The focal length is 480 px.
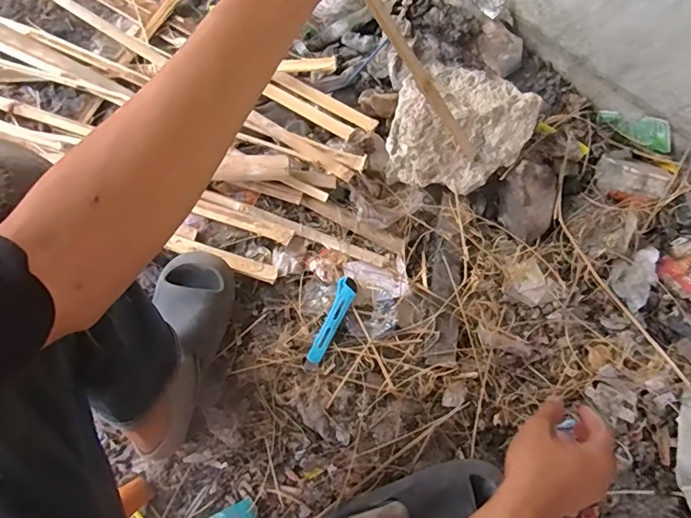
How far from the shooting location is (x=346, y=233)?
0.804 metres

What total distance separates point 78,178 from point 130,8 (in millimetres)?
749

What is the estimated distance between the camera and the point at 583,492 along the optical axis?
1.348 ft

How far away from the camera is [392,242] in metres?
0.796

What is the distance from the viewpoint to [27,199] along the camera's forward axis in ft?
0.994

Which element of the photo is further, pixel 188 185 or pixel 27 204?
pixel 188 185

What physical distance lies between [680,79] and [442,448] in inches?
26.20

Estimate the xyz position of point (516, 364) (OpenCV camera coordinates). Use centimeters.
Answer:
(27.9, 17.1, 77.5)

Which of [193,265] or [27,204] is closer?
[27,204]

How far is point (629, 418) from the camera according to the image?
0.747 metres

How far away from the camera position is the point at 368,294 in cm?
77.0

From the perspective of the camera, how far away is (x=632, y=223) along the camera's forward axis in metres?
0.804

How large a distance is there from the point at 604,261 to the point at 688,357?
0.657 feet

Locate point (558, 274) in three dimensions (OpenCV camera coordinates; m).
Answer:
(0.357, 0.026, 0.801)

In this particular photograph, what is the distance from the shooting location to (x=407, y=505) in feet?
2.128

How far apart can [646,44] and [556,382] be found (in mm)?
537

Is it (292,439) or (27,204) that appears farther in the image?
(292,439)

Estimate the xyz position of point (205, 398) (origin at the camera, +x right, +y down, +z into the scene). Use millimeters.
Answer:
(-218, 217, 743)

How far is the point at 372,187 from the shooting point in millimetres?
797

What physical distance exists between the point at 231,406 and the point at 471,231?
0.481 metres

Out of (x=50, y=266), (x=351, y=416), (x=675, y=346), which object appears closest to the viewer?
(x=50, y=266)

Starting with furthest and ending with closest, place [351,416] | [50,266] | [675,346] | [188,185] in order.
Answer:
[675,346]
[351,416]
[188,185]
[50,266]

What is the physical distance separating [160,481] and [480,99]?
774 millimetres
